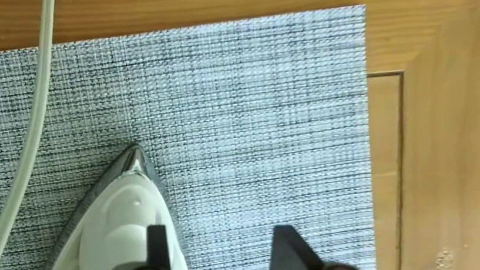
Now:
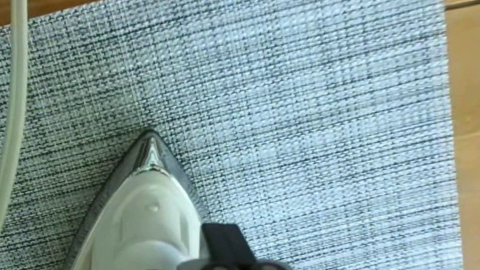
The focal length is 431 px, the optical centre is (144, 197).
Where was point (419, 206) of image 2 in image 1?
[344, 227]
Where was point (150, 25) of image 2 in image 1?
[143, 61]
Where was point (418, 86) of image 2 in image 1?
[345, 132]
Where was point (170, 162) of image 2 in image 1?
[150, 170]
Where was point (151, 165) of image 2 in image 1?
[135, 170]
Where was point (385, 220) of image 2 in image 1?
[318, 236]
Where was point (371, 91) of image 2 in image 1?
[310, 132]
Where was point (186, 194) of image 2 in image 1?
[162, 197]
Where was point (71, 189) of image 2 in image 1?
[65, 187]
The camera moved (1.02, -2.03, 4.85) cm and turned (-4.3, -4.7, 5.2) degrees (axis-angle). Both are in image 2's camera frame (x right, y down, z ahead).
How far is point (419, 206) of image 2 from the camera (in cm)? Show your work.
Same point in image 1: (344, 227)
Lens distortion: small
With the camera's turn undone = (344, 227) rotated by (4.3, 4.7, -5.2) degrees = (389, 175)
Shift in y = 175 − 206 = -31 px
Pixels from centre = 175 − 197 = -22 px
Depth = (focal length × move down − pixels from centre × move ahead) / shift = (431 × (-2.03) − (-22) × 4.85) / (-31) = (-874.93 − (-106.7)) / (-31) = -768.23 / (-31) = 24.8 cm
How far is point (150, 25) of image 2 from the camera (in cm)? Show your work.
Same point in image 1: (143, 61)
Lens distortion: small
With the camera's turn undone = (143, 61) rotated by (4.3, 4.7, -5.2) degrees = (165, 23)
Shift in x = 165 − 150 = 15 px
Pixels from centre = 165 − 144 = 21 px
Depth = (focal length × move right − pixels from centre × move ahead) / shift = (431 × 1.02 − 21 × 4.85) / 15 = (439.62 − 101.85) / 15 = 337.77 / 15 = 22.5 cm
